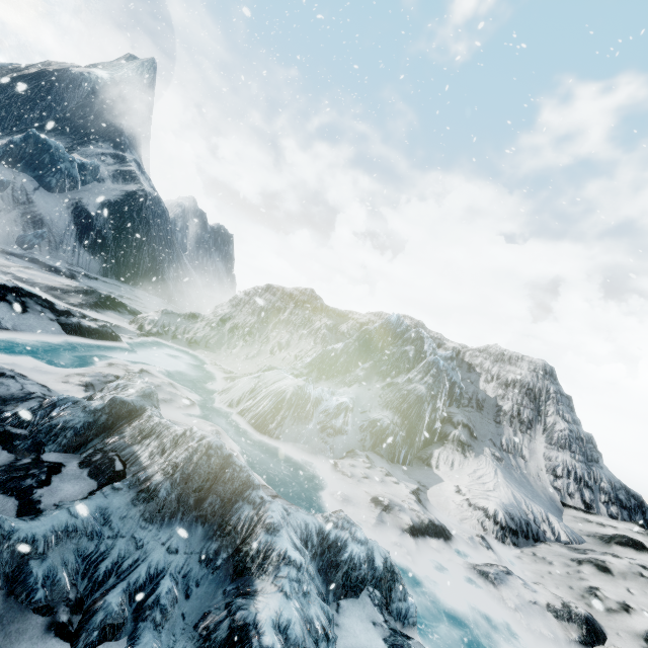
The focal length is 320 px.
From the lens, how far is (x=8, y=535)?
7.83ft

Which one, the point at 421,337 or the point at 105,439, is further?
the point at 421,337

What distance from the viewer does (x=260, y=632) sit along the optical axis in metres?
2.57

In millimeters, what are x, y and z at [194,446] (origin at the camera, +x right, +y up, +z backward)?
(-1460, -1380, -3664)

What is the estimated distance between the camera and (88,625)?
2.33 m

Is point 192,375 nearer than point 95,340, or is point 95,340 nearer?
point 95,340

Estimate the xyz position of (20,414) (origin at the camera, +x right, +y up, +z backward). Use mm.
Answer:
(-3682, -1100, -3934)

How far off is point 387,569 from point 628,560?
643 cm

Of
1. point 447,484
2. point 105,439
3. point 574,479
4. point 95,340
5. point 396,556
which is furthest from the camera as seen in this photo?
point 574,479

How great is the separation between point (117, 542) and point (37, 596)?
611 mm

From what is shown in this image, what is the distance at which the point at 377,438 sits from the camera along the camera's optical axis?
9961mm

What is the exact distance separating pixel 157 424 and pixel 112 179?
142 ft

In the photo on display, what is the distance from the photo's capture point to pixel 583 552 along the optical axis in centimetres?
712

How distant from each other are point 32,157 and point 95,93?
24.7 meters

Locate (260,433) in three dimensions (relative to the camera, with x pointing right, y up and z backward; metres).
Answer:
(-1.56, -2.70, -7.98)

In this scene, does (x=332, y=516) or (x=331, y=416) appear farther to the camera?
(x=331, y=416)

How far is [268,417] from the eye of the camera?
826 cm

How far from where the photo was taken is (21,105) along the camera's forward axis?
3834 centimetres

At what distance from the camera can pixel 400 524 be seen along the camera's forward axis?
6.11 metres

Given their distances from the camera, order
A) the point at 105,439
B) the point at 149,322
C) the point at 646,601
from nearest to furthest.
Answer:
the point at 105,439 < the point at 646,601 < the point at 149,322

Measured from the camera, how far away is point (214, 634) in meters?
2.61

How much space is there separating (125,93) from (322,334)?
54.0m

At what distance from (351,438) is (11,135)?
167 ft
